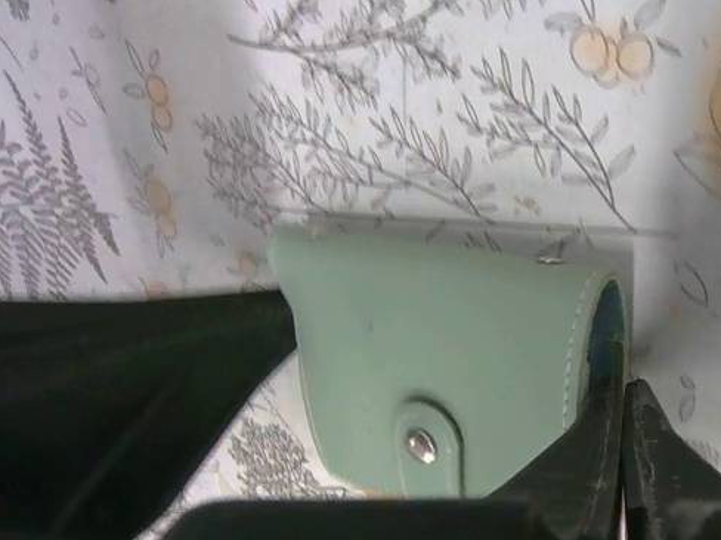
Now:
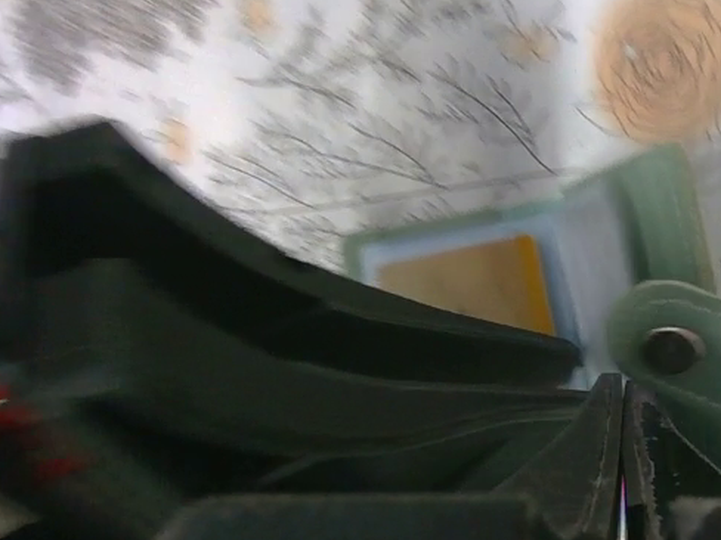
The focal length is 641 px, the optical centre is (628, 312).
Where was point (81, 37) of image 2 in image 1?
out of view
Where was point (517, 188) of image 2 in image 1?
[586, 241]
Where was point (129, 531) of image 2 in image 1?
moved
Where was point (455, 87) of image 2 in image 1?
[506, 94]
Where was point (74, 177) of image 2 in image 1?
moved
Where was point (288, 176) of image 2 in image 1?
[294, 169]
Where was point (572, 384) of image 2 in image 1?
hidden
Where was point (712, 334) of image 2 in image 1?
out of view
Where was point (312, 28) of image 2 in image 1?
out of view
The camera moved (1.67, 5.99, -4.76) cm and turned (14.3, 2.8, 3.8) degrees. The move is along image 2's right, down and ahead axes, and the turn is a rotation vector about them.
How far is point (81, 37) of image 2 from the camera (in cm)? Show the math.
Match in image 1: out of view, so can't triangulate
Estimated depth ≈ 25.4 cm
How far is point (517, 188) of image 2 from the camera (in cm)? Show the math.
Match in image 1: (586, 241)
Lens distortion: small
Without the rotation = (586, 241) rotated by (-14.3, -2.8, -3.8) degrees = (555, 406)
Parallax in y = 406 − 188 = 218 px
Pixels from centre = 406 − 312 = 94 px
Depth = (focal length × move down − pixels from centre × move ahead) ÷ parallax = (641 × 5.99 − 94 × (-4.76)) ÷ 218 = (3839.59 − (-447.44)) ÷ 218 = 4287.03 ÷ 218 = 19.7 cm
